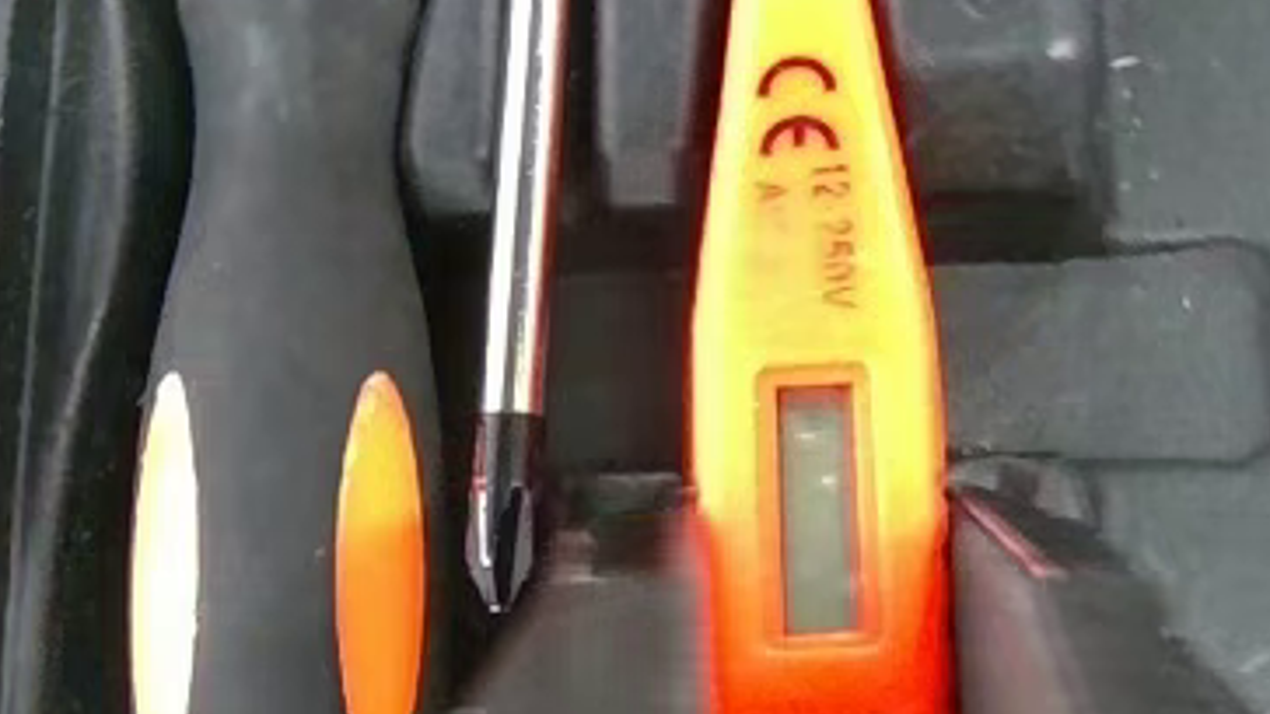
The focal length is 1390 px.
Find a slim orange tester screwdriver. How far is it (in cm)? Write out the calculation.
Position in the image: (799, 246)
Edges: (694, 500), (946, 500)
Size in pixels = 946 − 694 = 252 px
Physical size ≈ 1.6 cm
Depth = focal length × physical size ÷ size in pixels = 1390 × 1.6 ÷ 252 = 8.8 cm
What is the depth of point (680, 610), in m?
0.079
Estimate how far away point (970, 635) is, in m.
0.085
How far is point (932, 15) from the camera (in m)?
0.103
